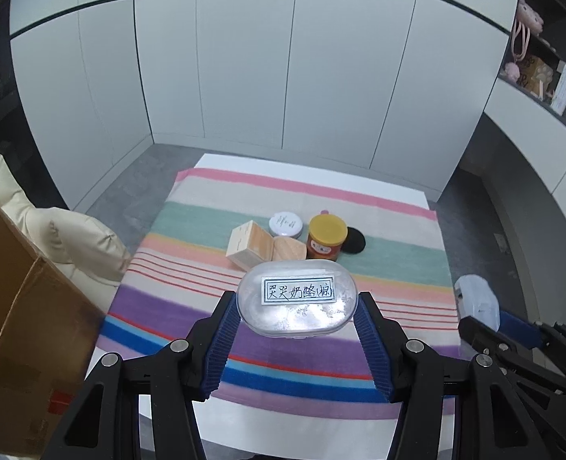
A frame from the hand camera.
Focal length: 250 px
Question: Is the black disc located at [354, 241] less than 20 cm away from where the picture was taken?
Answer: No

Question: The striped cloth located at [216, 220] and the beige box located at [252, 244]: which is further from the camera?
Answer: striped cloth

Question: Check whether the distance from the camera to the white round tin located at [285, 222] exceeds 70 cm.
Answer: No

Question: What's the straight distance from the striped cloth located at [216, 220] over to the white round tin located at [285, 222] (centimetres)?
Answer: 12.5

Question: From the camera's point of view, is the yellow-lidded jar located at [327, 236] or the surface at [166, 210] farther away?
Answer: surface at [166, 210]

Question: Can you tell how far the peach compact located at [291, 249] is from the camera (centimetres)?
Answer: 38.4

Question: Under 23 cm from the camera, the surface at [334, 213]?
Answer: No

